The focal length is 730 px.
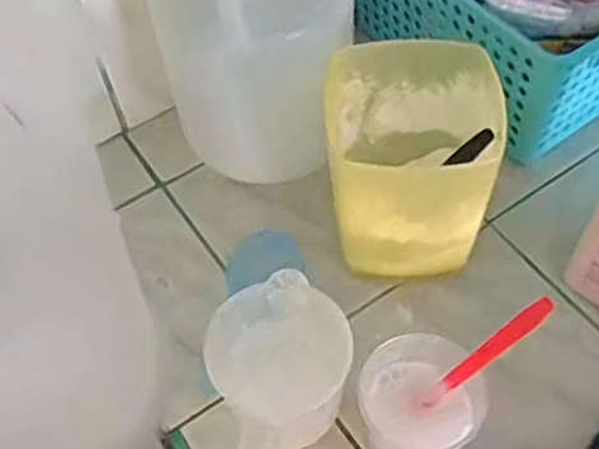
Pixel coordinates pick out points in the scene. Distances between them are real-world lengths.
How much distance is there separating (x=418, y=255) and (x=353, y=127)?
112 mm

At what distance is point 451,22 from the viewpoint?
1.925ft

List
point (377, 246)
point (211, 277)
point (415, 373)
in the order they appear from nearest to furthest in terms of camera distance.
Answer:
point (415, 373), point (377, 246), point (211, 277)

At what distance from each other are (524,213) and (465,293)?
8.8 cm

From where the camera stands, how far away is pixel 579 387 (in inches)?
20.13

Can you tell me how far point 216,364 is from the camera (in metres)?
0.44

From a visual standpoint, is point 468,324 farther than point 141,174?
No

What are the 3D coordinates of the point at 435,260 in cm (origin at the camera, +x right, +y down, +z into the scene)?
(10.3, 2.7, 54.6)

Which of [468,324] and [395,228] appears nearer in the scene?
[395,228]

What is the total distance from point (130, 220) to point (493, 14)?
0.34 meters

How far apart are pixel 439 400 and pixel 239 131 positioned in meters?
0.26

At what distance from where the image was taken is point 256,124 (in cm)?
55.8

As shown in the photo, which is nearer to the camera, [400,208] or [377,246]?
[400,208]

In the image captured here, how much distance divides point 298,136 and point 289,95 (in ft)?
0.12

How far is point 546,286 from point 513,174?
0.356 feet

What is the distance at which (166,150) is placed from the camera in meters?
0.66

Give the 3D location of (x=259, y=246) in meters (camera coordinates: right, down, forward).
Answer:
(-0.029, 0.016, 0.523)

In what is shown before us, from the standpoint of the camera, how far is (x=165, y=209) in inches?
24.62

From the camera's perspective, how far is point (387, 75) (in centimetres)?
53.3

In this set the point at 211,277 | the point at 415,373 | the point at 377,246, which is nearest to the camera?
the point at 415,373

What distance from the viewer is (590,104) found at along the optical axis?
61.3cm

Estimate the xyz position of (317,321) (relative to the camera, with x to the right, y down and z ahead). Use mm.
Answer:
(12, 64, 479)

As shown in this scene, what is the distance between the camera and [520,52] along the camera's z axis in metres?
0.54
